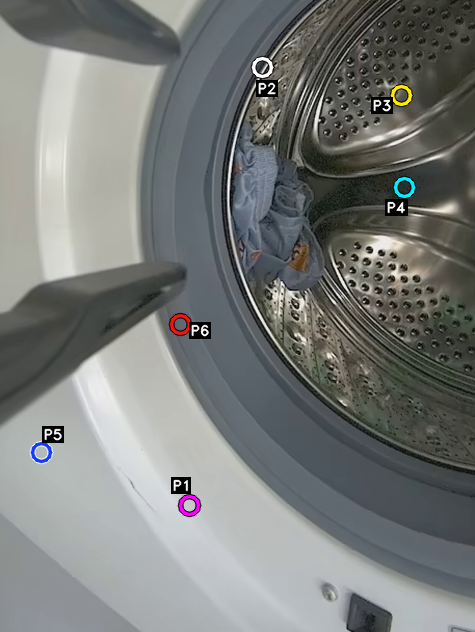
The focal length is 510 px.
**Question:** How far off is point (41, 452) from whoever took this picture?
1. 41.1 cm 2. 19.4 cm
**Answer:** 1

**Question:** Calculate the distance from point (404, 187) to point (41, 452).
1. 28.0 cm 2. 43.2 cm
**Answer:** 2

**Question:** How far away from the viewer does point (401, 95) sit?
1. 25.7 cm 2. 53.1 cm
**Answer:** 2

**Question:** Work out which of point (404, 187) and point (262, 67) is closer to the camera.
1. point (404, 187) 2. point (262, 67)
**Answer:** 2

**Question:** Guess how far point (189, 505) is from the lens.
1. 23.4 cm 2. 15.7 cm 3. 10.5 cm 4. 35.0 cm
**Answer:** 4

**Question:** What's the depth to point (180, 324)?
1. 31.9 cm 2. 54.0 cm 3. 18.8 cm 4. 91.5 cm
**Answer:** 1

